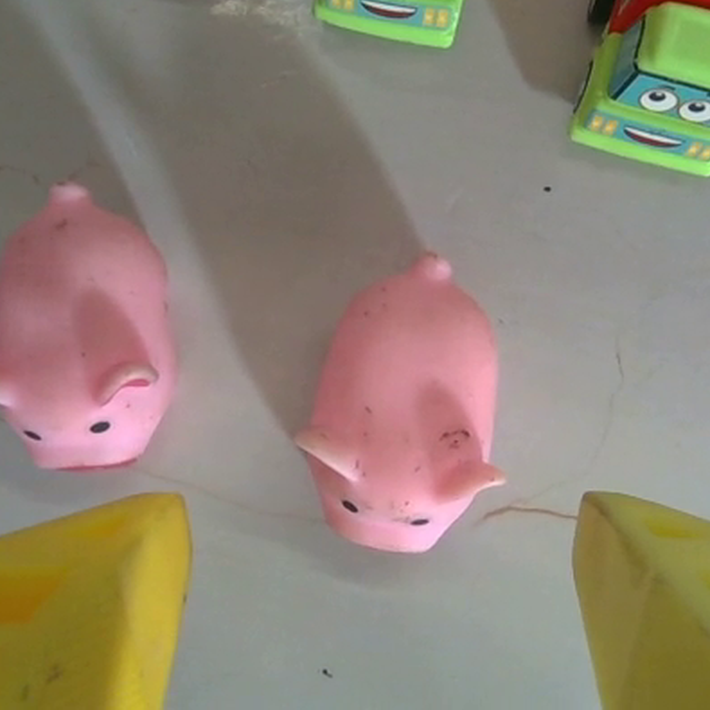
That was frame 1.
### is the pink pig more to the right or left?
left

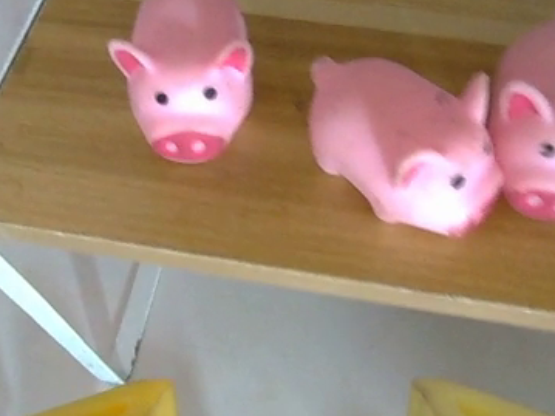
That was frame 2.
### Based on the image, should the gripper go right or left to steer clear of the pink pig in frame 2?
right

